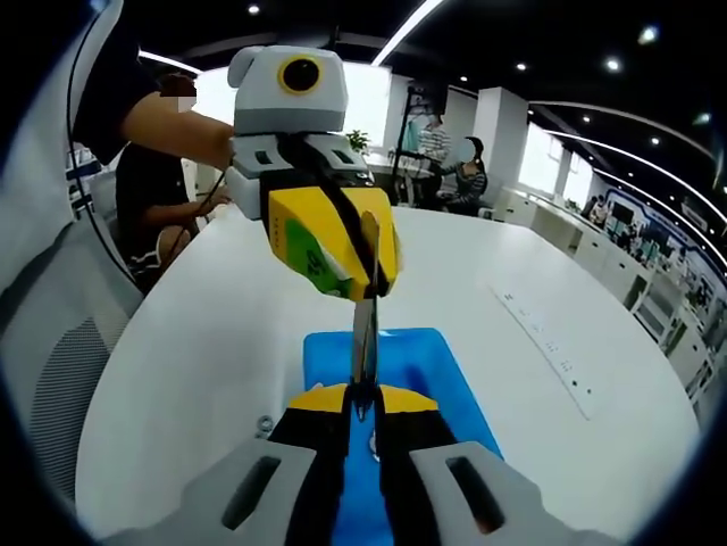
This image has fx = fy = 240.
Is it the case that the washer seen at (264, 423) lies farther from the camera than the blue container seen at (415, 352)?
nope

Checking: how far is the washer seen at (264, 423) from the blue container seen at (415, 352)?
15.2 cm

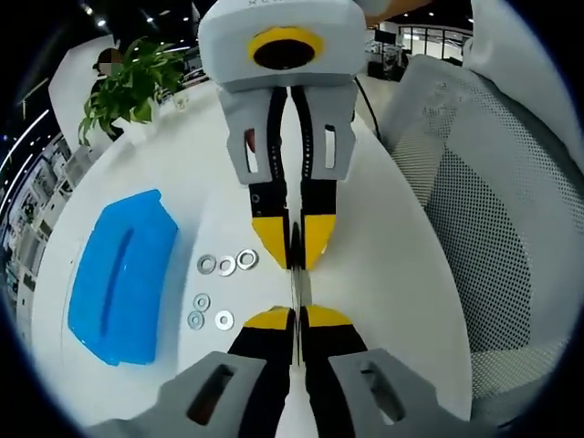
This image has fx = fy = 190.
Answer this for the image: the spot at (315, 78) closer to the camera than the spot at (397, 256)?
yep

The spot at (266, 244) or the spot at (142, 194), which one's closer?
the spot at (266, 244)

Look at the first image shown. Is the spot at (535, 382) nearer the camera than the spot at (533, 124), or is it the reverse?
the spot at (535, 382)

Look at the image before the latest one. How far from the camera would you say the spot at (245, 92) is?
9.9 cm

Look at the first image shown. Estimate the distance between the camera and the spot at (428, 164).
212.3 cm

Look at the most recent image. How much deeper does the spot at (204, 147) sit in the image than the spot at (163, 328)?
18.1 cm

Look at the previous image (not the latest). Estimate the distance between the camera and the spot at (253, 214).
10.2 cm

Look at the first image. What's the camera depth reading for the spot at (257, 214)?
10.2 cm

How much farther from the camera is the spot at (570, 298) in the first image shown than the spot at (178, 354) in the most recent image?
30.0 cm

